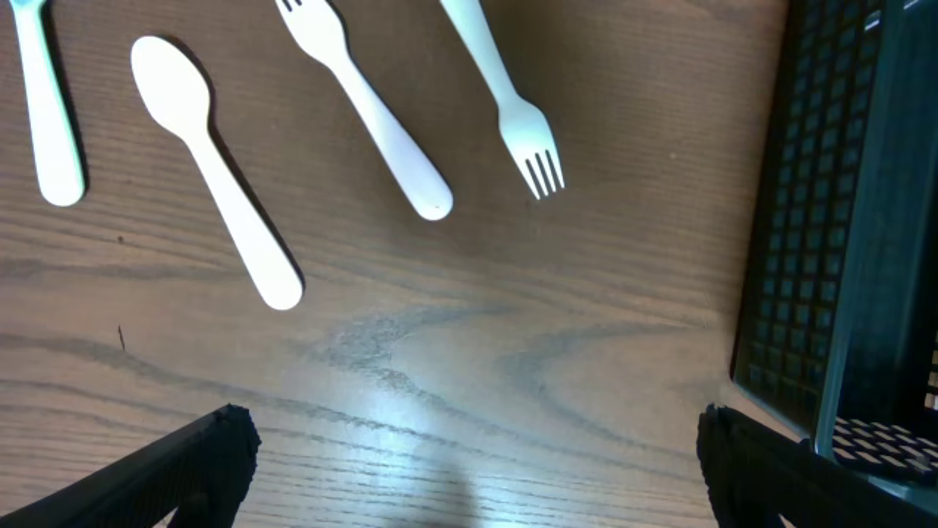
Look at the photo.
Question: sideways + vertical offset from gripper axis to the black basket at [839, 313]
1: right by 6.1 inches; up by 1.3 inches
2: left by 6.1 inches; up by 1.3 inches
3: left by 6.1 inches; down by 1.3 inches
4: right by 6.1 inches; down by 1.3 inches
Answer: 4

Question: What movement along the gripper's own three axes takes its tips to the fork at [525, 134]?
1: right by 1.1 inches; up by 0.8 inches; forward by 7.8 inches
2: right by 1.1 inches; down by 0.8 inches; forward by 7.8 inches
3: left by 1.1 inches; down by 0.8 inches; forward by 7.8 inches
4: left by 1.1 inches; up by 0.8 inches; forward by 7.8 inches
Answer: 1

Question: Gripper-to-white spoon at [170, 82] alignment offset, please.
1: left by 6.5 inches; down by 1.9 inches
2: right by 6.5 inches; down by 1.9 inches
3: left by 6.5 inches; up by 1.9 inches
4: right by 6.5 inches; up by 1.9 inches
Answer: 3

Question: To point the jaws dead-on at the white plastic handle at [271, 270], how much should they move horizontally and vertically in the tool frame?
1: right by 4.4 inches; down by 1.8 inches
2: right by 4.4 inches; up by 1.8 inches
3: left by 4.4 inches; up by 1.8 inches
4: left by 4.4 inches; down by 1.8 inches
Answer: 4

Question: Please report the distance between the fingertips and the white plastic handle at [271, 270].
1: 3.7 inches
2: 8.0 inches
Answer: 2

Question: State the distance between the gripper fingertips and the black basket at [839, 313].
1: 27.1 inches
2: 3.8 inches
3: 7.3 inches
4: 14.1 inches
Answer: 3

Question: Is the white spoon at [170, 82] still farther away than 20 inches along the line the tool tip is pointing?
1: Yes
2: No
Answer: 2

